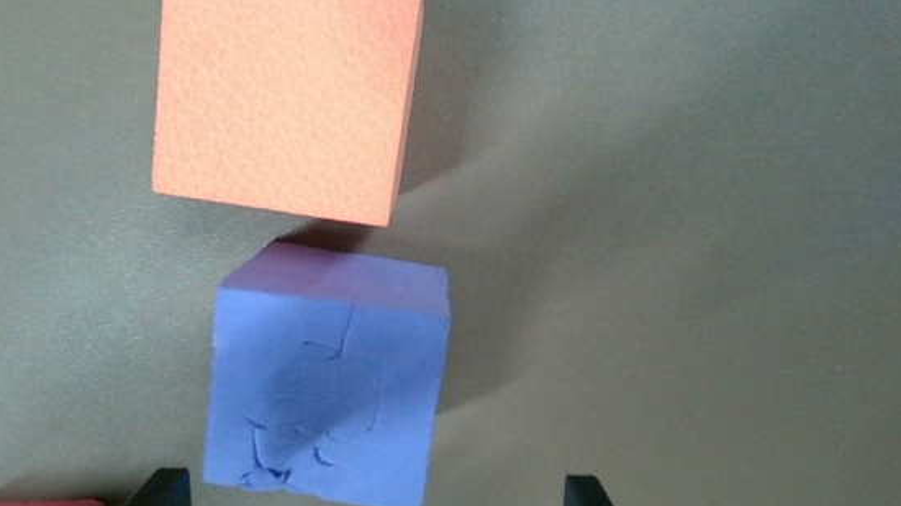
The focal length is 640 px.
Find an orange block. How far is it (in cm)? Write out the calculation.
Pixel: (287, 64)
Endpoints: (160, 64), (410, 100)
Apparent size = √((410 − 160)² + (100 − 64)²) = 253 px
True size ≈ 6.0 cm
Depth = focal length × true size / apparent size = 640 × 6.0 / 253 = 15.2 cm
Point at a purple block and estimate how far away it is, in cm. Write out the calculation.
Pixel: (331, 341)
Endpoints: (214, 358), (438, 392)
Apparent size = √((438 − 214)² + (392 − 358)²) = 227 px
True size ≈ 6.0 cm
Depth = focal length × true size / apparent size = 640 × 6.0 / 227 = 16.9 cm
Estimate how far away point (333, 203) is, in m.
0.157
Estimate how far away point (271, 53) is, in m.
0.149
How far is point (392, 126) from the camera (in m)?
0.153
